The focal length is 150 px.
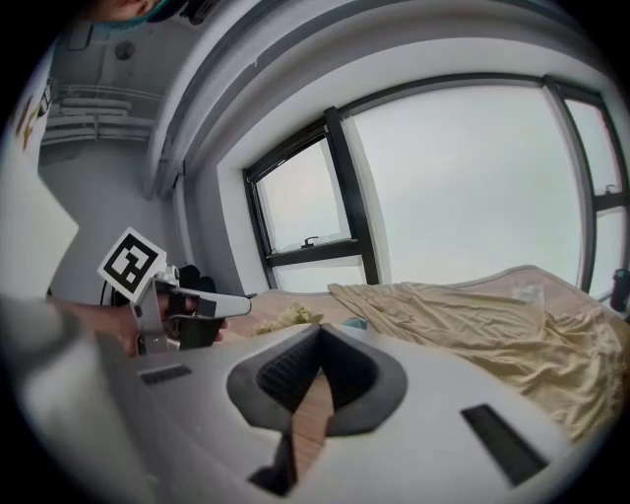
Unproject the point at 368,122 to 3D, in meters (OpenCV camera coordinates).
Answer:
(0.318, -0.799, 0.744)

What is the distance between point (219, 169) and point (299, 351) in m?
1.438

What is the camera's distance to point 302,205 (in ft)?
3.608

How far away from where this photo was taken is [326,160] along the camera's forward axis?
0.925 m

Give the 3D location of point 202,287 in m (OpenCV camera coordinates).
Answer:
(-0.951, 0.319, 1.022)

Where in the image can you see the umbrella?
(354, 324)

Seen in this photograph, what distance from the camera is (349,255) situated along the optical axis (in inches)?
36.49

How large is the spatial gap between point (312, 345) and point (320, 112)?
3.818ft

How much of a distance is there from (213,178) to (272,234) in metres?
0.733

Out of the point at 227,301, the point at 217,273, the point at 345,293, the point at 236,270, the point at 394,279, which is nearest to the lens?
the point at 227,301

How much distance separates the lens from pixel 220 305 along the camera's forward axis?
149 mm

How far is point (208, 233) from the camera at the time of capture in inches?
49.50

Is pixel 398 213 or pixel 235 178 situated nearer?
pixel 398 213

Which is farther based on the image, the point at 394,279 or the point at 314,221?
the point at 314,221

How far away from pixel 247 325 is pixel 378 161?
1081mm

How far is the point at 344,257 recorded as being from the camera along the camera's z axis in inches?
38.80

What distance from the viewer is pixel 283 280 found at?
1327 millimetres

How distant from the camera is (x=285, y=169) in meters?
1.089
